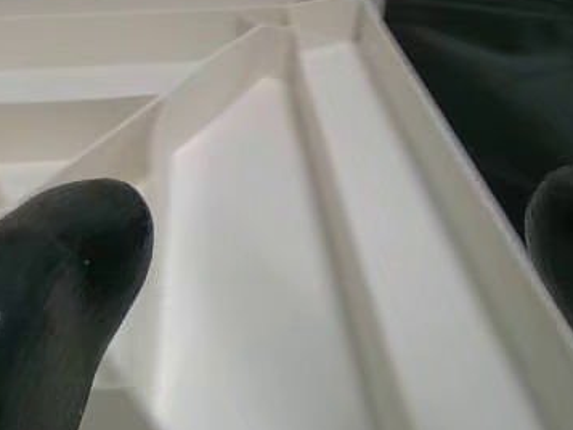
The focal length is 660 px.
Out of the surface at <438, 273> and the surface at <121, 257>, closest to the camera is the surface at <121, 257>.
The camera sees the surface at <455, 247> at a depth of 8.0 inches.
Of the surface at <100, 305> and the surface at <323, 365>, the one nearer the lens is the surface at <100, 305>.
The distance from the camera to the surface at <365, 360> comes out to 6.8 inches.
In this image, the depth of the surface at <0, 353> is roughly 2.5 inches.
